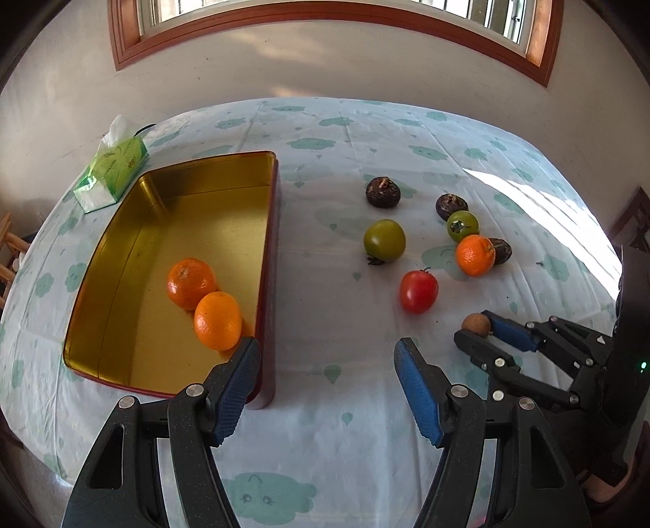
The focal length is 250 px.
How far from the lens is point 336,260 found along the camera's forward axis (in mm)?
221

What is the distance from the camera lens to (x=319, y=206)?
260mm

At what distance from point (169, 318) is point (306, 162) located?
25.1 centimetres

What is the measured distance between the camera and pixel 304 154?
0.321 metres

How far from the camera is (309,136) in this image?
1.167 ft

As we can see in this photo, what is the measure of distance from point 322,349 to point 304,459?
0.269 feet

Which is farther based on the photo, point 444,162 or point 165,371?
point 444,162

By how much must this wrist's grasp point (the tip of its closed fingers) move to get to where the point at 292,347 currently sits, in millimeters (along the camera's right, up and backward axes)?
(-24, -19, -47)

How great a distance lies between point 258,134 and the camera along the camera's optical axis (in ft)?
1.186

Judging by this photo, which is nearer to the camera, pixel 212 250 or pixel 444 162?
pixel 212 250

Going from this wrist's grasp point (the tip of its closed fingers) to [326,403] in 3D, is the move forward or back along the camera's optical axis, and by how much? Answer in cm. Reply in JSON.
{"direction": "forward", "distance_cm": 2.5}

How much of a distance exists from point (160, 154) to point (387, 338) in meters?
0.473

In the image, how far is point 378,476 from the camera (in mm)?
125

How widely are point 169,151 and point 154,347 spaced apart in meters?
0.368

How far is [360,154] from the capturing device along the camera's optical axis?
1.067ft

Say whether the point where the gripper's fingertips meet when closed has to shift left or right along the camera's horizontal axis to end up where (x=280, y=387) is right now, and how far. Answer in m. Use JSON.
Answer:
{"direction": "left", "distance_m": 0.032}

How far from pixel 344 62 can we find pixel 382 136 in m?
0.425

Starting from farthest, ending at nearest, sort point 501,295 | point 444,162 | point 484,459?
point 444,162 → point 501,295 → point 484,459

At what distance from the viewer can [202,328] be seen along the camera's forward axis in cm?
15.2

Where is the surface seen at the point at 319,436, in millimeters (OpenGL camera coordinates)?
(-5, -107, -142)

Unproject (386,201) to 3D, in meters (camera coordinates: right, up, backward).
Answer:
(0.065, 0.079, -0.252)

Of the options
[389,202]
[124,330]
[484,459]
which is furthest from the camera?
[389,202]

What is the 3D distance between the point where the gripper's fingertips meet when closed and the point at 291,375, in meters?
0.056

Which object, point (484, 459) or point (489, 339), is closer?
point (484, 459)

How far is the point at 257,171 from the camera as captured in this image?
0.833ft

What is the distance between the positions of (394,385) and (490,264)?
0.139 meters

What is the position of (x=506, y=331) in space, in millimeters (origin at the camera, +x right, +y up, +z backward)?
(142, -44, -156)
